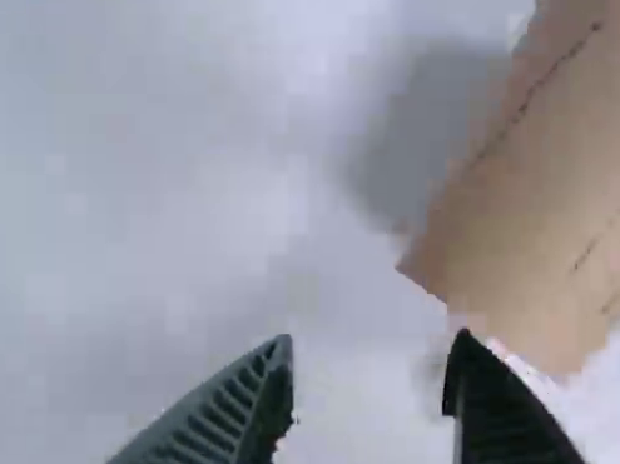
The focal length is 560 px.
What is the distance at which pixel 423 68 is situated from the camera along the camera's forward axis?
0.617 ft

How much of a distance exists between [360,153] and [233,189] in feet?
0.153

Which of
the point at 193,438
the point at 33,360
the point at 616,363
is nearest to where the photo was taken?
the point at 193,438

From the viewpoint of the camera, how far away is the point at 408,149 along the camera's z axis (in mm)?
192

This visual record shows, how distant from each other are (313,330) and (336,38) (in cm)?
10.2

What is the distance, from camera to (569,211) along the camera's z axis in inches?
4.34

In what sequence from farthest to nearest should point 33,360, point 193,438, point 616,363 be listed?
point 33,360
point 616,363
point 193,438

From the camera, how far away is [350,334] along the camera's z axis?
0.204 m

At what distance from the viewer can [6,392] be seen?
0.751ft

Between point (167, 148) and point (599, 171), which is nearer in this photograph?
point (599, 171)

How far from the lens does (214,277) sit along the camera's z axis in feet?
0.685

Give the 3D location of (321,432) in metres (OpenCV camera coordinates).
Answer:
(0.004, 0.075, 0.209)

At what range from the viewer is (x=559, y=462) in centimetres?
8.5

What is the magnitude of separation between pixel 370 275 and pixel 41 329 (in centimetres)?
12.9

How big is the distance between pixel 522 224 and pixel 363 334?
99 millimetres

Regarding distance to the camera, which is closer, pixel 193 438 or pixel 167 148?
pixel 193 438

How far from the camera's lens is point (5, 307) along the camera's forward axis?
22.4 cm

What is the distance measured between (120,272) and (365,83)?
113 millimetres

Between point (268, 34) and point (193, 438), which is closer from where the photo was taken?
point (193, 438)

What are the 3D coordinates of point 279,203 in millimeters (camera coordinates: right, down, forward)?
(-11, -10, 201)

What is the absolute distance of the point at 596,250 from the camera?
11.1cm

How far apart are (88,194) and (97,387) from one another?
75 millimetres

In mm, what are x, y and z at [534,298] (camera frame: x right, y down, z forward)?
(47, 14, 117)
